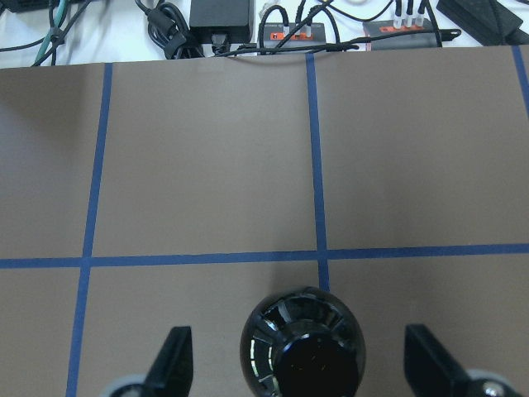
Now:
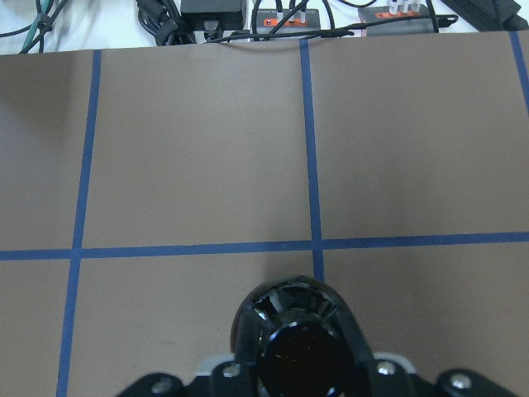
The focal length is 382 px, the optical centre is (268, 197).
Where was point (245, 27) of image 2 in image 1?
[252, 41]
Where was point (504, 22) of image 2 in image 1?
[507, 36]
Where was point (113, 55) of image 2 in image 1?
[124, 68]
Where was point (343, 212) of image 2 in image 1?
[348, 222]
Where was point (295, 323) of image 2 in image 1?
[307, 335]
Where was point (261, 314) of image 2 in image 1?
[271, 325]
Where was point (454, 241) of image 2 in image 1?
[457, 252]
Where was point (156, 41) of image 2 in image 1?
[165, 54]
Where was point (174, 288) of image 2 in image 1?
[182, 296]
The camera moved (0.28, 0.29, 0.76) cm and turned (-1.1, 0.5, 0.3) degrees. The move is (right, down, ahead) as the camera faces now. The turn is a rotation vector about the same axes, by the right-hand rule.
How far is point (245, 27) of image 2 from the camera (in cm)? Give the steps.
Same point in image 1: (252, 41)
Lens distortion: small
Corrected for the turn = (252, 41) rotated by (1.1, -0.5, -0.3) degrees = (248, 32)
Parallax in y = 32 − 27 = 5 px, too small to triangulate
Depth by eye ≈ 52.4 cm
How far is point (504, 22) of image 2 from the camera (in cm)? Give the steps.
Same point in image 1: (507, 36)
Lens distortion: small
Corrected for the turn = (507, 36) rotated by (1.1, -0.5, -0.3) degrees = (503, 27)
Parallax in y = 27 − 22 = 5 px, too small to triangulate
Depth by eye ≈ 49.1 cm
